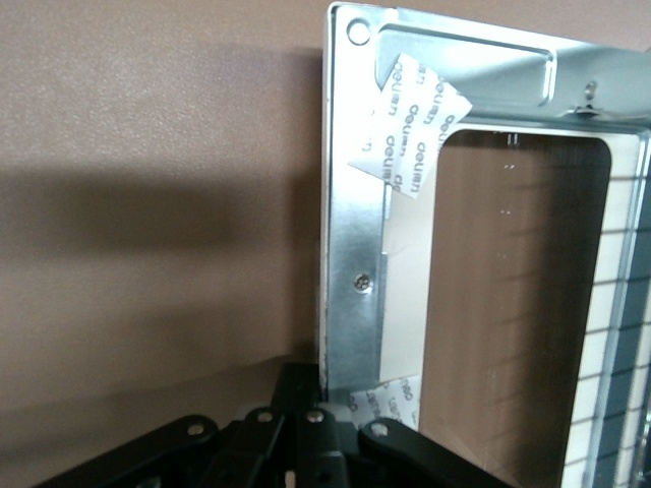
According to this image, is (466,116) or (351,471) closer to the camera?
(351,471)

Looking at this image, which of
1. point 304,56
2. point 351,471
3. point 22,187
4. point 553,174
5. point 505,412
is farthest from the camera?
point 505,412

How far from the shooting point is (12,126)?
0.375ft

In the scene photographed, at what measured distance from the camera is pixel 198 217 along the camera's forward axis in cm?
13.9

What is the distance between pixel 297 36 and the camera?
0.14 metres

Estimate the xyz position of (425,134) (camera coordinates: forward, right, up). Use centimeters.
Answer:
(12.7, 3.1, 3.6)

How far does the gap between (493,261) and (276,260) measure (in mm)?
115

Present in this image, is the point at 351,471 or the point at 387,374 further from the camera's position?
the point at 387,374

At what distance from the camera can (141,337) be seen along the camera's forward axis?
13.9cm

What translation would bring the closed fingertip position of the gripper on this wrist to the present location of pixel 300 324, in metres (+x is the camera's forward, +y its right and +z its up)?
(0.008, -0.003, 0.020)

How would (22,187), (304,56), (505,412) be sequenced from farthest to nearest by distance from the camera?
(505,412) > (304,56) > (22,187)

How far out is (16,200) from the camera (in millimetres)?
118

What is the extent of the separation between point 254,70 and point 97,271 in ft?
0.29

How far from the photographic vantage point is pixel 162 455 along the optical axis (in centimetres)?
9.1

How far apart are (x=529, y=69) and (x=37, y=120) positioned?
161 millimetres

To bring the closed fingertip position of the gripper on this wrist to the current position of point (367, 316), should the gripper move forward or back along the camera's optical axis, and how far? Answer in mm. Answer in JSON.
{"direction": "back", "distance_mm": 24}

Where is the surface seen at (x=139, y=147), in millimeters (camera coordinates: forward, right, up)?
(128, -63, 32)

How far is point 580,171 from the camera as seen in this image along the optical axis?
209 mm

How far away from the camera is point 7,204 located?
117mm

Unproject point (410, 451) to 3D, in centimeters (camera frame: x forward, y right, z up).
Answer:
(9.2, 1.9, -4.9)

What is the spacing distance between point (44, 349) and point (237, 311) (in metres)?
0.06

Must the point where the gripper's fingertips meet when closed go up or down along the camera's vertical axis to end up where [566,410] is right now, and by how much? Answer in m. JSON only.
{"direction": "down", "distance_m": 0.029}

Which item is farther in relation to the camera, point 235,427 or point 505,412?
point 505,412

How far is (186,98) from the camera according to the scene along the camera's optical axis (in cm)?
13.1

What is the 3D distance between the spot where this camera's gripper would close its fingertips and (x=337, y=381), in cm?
2.7

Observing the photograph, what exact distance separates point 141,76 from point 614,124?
0.18 metres

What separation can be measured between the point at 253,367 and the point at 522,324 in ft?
0.49
